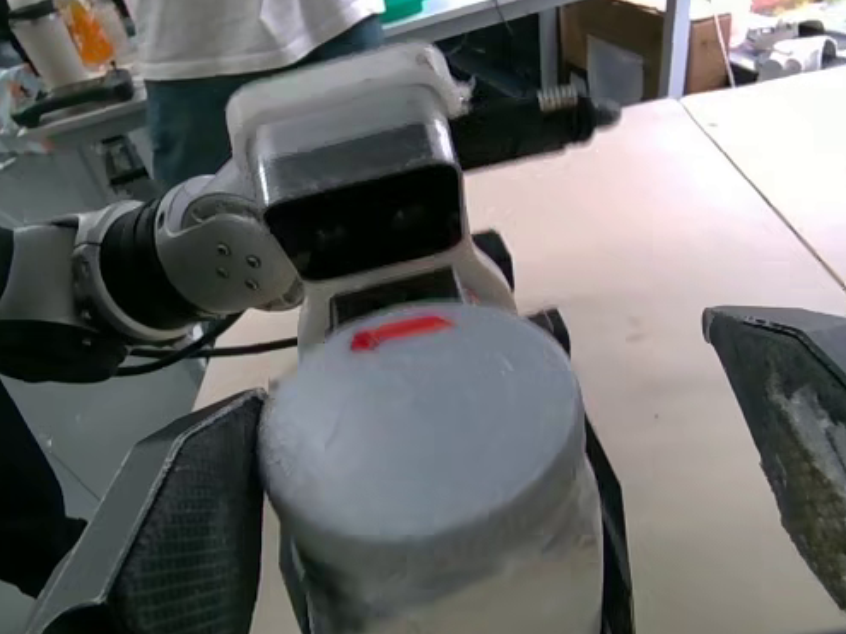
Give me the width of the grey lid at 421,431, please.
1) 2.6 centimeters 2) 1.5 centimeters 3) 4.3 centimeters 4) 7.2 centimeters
3) 4.3 centimeters
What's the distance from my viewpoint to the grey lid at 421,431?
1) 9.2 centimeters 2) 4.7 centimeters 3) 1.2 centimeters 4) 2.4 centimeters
1) 9.2 centimeters
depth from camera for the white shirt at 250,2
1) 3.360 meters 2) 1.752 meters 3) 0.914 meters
3) 0.914 meters
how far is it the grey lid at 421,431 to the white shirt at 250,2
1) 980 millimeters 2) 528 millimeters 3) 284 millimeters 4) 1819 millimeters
1) 980 millimeters
